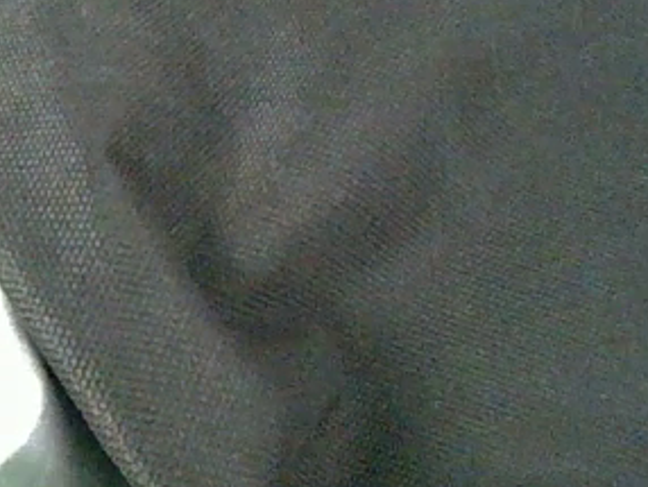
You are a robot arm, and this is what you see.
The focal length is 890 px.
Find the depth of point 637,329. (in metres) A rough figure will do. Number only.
0.18
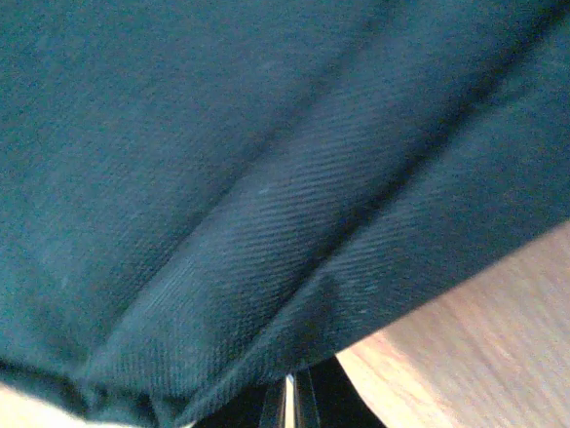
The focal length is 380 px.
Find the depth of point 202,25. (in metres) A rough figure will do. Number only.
0.12
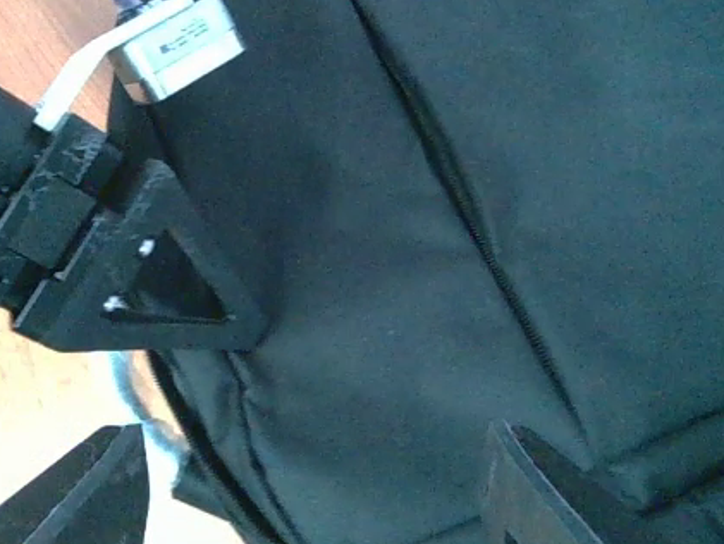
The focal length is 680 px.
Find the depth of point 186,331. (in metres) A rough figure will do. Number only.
0.24
